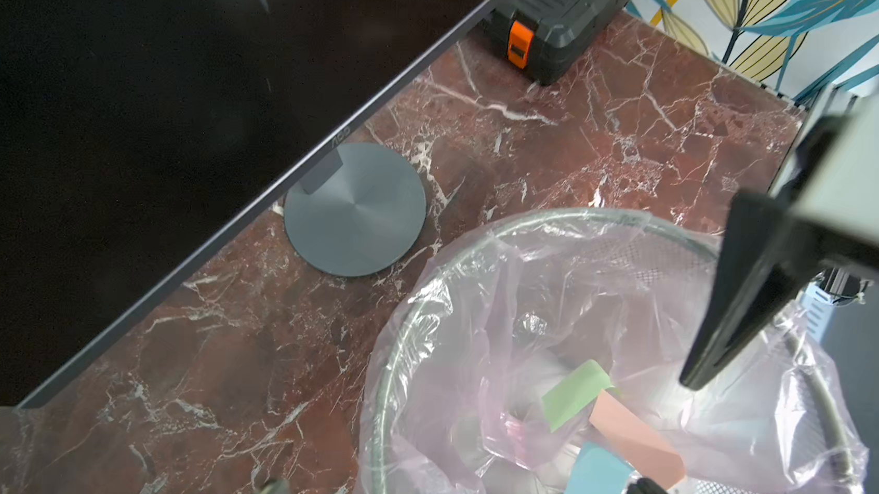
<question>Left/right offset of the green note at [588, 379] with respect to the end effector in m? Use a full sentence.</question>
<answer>Centering the tool tip on the green note at [588, 379] calls for a sideways translation of 0.112 m right.</answer>
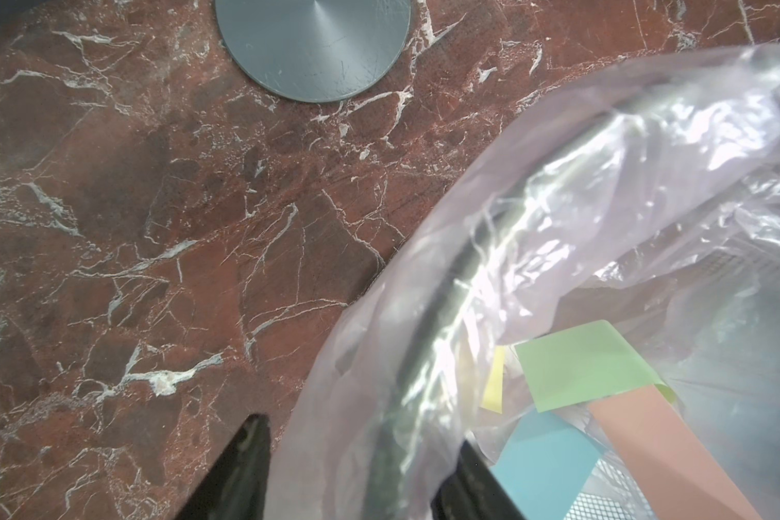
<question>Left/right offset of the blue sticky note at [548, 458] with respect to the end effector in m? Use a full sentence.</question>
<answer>Centering the tool tip on the blue sticky note at [548, 458] calls for a sideways translation of 0.139 m right.</answer>
